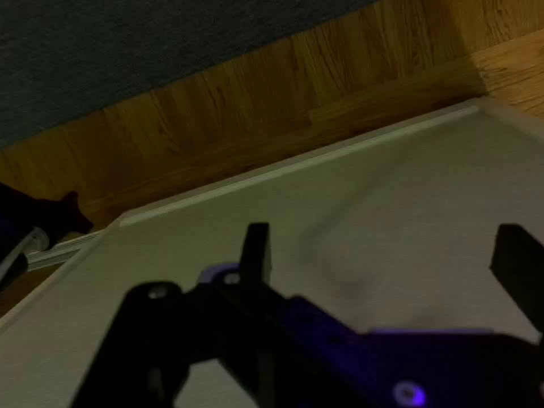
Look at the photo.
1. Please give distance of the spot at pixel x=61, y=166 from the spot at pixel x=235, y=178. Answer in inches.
25.8
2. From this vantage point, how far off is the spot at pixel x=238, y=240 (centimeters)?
96.3
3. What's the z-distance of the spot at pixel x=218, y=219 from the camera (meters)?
1.151
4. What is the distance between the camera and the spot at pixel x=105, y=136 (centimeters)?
149.7
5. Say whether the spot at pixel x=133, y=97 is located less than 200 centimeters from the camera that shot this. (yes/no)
Yes.
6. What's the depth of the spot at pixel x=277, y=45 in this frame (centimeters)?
128.8
